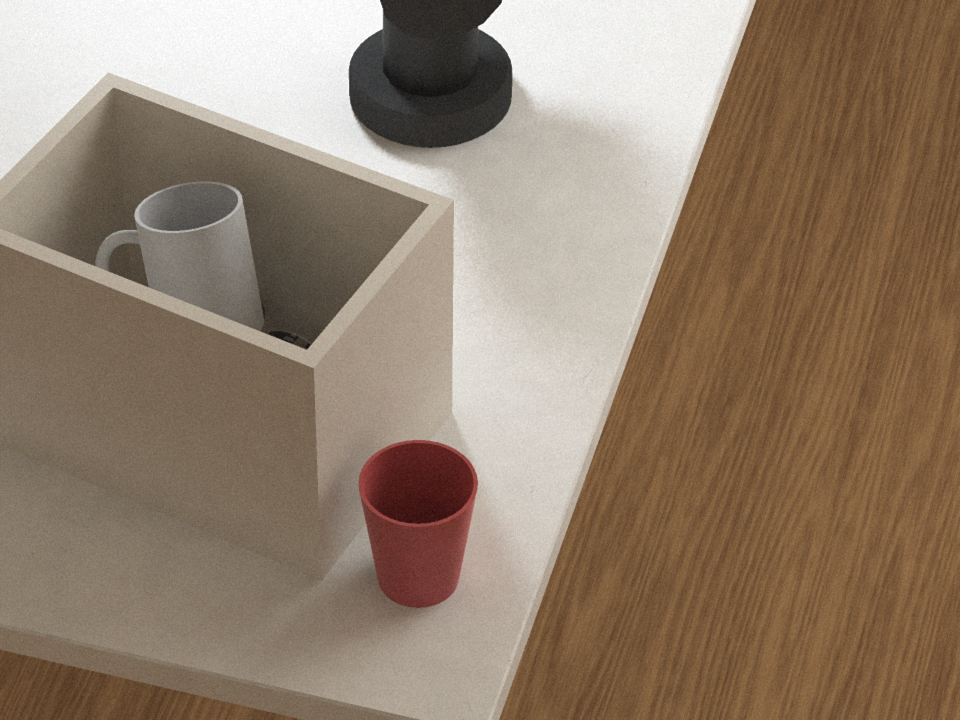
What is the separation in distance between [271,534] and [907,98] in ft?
5.772

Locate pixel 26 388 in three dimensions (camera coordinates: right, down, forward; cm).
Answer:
(-33.9, 2.1, 231.7)

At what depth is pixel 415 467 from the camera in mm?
2261

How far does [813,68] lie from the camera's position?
3878mm

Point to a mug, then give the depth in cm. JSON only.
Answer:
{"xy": [196, 249], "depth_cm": 224.6}

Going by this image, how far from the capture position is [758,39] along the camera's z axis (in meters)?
3.918

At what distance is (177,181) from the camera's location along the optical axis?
2.379 m

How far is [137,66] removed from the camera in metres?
2.712

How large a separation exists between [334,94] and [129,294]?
550 millimetres

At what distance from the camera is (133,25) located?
108.37 inches

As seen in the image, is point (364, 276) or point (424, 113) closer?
point (364, 276)

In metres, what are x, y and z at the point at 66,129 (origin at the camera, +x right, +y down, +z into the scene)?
(-0.308, -0.172, 2.310)

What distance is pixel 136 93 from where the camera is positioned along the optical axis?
2.341 meters

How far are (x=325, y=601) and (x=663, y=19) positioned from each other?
74.4 centimetres

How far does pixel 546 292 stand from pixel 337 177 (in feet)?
0.943

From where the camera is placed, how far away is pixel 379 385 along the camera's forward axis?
225.5 centimetres

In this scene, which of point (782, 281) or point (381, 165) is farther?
point (782, 281)

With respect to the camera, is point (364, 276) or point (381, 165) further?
point (381, 165)
